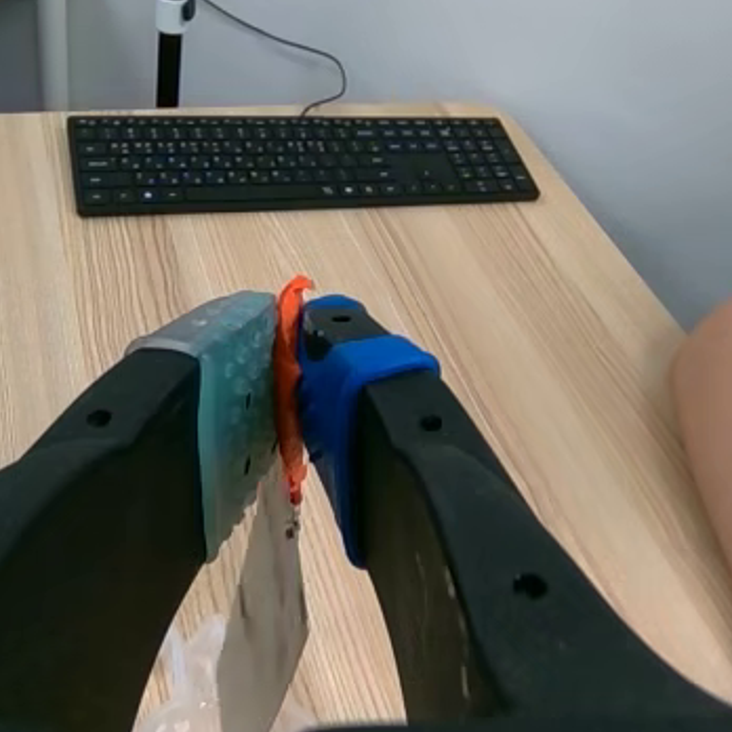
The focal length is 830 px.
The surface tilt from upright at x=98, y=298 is 90 degrees.
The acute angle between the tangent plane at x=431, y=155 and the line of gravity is 88 degrees.
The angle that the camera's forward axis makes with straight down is 41 degrees.
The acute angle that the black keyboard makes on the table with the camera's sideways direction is 17 degrees.
